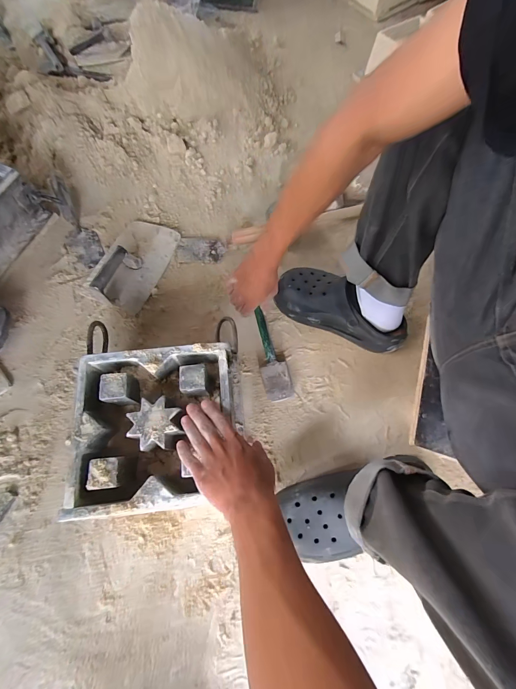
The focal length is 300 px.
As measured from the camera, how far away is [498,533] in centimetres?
20.2

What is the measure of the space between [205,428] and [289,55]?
1.275 metres

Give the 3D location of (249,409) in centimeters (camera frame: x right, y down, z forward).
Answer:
(-1.6, 12.3, 57.7)

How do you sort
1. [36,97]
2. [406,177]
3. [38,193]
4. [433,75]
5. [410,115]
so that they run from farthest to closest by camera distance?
[36,97]
[38,193]
[406,177]
[410,115]
[433,75]

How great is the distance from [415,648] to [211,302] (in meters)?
0.669

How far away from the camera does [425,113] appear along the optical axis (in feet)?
0.890

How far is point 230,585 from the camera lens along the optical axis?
0.470 meters

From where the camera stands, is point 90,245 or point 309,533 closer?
point 309,533

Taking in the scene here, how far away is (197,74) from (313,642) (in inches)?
42.22

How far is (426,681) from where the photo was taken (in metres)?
0.435

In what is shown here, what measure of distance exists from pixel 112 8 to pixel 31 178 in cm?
81.2

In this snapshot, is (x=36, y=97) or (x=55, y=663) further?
(x=36, y=97)

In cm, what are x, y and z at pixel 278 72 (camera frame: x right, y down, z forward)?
(6.8, -88.4, 97.8)

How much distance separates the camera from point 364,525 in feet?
1.153

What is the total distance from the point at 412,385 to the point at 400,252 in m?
0.259

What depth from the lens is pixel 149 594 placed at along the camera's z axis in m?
0.469

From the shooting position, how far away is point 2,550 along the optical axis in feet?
1.597

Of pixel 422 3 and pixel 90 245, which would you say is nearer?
pixel 90 245

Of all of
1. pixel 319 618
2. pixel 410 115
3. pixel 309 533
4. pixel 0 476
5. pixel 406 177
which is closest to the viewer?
pixel 319 618

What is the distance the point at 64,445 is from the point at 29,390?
13.4 cm

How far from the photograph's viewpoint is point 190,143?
0.832 m

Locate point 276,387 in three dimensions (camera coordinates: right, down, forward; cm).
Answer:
(3.5, 8.1, 57.2)

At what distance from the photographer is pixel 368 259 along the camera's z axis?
0.478 meters
